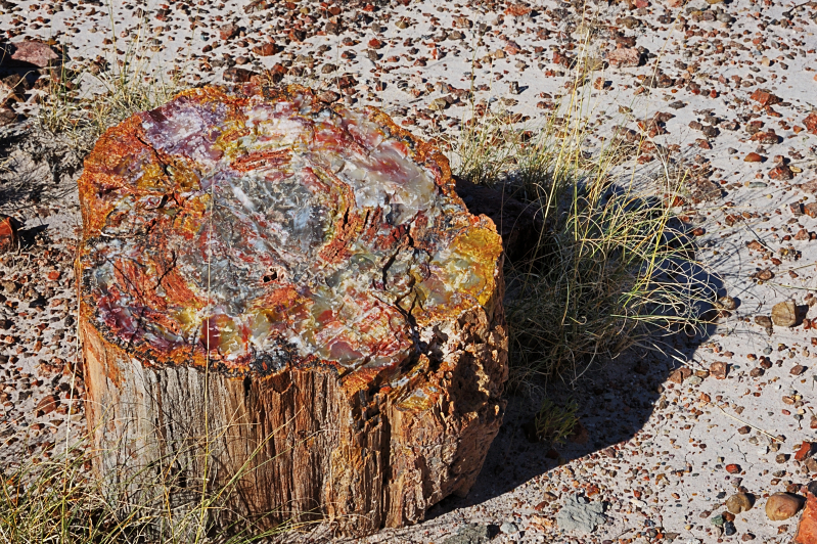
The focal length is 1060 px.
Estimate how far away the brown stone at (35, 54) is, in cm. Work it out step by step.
Edges: (14, 48), (61, 59)
Actual size ≈ 21.5 cm
Size in the image = √((61 - 14)² + (59 - 48)²) = 48 px
Depth = focal length · actual size / size in the image = 1060 · 21.5 / 48 = 474.8 cm
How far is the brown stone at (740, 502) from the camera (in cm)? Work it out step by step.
Edges: (726, 506), (755, 497)
Actual size ≈ 9.1 cm
Size in the image = √((755 - 726)² + (506 - 497)²) = 30 px
Depth = focal length · actual size / size in the image = 1060 · 9.1 / 30 = 321.5 cm
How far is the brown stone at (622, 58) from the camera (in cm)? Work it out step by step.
Edges: (607, 58), (642, 55)
Actual size ≈ 16.5 cm
Size in the image = √((642 - 607)² + (58 - 55)²) = 35 px
Depth = focal length · actual size / size in the image = 1060 · 16.5 / 35 = 499.7 cm
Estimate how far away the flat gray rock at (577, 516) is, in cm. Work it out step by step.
Edges: (555, 515), (605, 515)
Actual size ≈ 15.0 cm
Size in the image = 605 - 555 = 50 px
Depth = focal length · actual size / size in the image = 1060 · 15.0 / 50 = 318.0 cm
